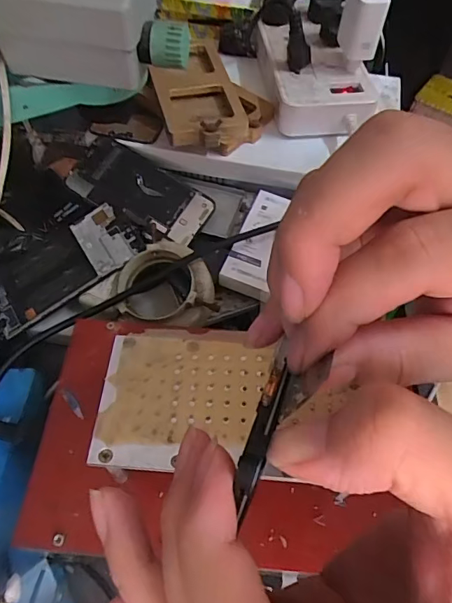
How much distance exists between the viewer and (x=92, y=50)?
0.346 metres

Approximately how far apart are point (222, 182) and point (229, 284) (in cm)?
13.7

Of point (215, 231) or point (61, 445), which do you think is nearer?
point (61, 445)

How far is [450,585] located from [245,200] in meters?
0.422

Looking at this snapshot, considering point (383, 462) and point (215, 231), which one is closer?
point (383, 462)

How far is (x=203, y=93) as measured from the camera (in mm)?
488

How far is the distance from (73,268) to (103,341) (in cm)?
10.7

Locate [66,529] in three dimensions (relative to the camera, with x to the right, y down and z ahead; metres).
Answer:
(-0.098, 0.139, 0.280)

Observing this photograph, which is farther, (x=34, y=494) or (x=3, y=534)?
(x=3, y=534)

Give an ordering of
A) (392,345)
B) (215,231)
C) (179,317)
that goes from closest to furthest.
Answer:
(392,345), (179,317), (215,231)

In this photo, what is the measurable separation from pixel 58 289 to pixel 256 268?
0.183 metres

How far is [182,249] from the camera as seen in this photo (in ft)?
1.383

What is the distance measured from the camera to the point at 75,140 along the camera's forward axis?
598 mm

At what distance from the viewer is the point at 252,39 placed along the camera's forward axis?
0.558 meters

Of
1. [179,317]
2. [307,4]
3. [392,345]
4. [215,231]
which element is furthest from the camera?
[307,4]

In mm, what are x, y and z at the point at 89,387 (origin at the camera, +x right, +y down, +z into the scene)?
(-99, 63, 332)

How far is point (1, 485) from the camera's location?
33.5 cm

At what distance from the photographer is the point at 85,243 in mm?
434

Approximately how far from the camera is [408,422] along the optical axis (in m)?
0.100

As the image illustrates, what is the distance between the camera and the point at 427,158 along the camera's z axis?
11.2 cm

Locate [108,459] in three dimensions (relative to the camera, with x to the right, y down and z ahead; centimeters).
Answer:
(-6.5, 8.8, 25.3)

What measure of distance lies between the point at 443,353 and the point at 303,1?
1.762 feet

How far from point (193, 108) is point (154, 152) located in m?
0.062
